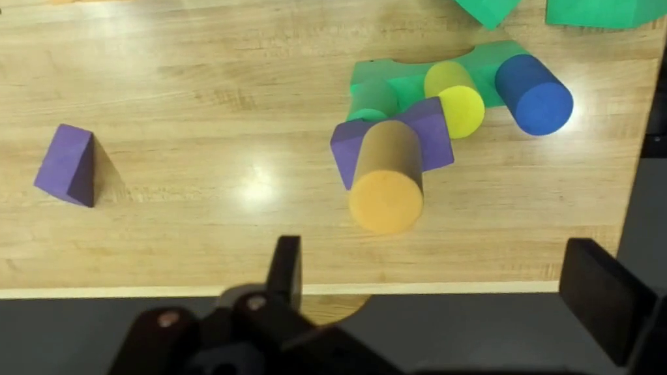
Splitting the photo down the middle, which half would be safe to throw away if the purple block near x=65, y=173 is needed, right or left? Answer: right
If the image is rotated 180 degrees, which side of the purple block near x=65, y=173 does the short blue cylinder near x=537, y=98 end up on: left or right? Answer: left
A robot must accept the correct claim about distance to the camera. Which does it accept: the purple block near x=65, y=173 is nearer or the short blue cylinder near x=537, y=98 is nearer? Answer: the short blue cylinder is nearer
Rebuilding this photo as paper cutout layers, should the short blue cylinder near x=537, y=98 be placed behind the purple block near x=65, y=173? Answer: no
